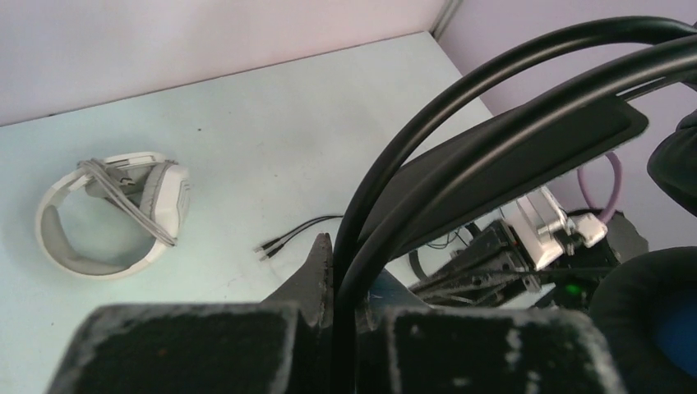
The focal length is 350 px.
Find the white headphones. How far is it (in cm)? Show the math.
Location: (129, 176)
Endpoints: (105, 159), (124, 275)
Apparent span = sqrt((124 - 105)**2 + (275 - 159)**2) = 118 px
Physical span ~ 16.7 cm
Depth = focal length * physical span / apparent span = 350 * 16.7 / 118 = 49.5 cm
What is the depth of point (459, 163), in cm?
7.1
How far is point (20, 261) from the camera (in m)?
0.499
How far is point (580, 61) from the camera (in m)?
0.736
